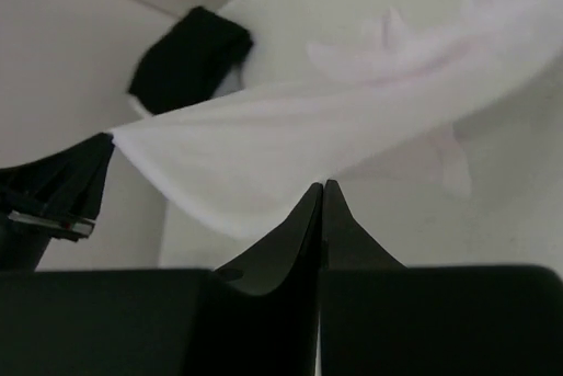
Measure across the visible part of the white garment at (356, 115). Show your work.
True size ≈ 34.3 cm
Edge pixels: (138, 167), (540, 72)
Size in the image = sqrt((540 - 138)^2 + (167 - 72)^2) = 413 px
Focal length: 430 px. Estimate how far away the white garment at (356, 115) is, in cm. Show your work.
Distance from the camera = focal length * true size / size in the image = 430 * 34.3 / 413 = 35.7 cm
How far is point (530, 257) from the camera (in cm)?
30.1
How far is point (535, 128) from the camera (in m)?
0.32
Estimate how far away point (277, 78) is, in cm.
62.9
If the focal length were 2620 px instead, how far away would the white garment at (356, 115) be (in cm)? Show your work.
Distance from the camera = focal length * true size / size in the image = 2620 * 34.3 / 413 = 217.6 cm
